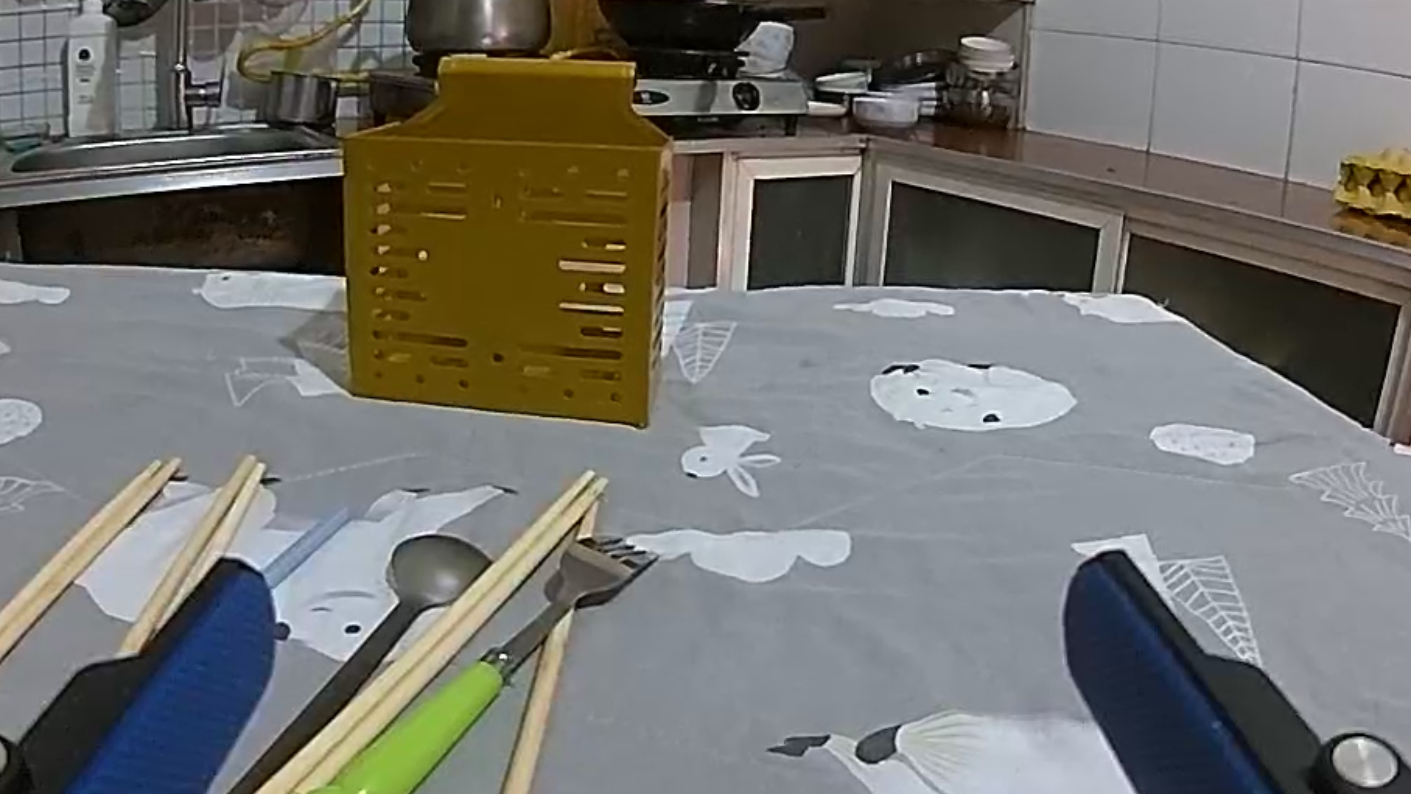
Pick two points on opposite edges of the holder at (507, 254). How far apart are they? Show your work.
Physical size ≈ 15.6 cm
Edge pixels: (342, 225), (665, 246)
Size in pixels = √((665 - 342)² + (246 - 225)²) = 324 px
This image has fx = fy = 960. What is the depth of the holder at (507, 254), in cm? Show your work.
Distance = focal length × physical size / size in pixels = 960 × 15.6 / 324 = 46.2 cm
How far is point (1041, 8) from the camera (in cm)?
200.9
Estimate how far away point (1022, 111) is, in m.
2.091
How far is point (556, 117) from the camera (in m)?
0.500
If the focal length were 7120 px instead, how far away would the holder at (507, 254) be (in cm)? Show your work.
Distance = focal length × physical size / size in pixels = 7120 × 15.6 / 324 = 342.8 cm
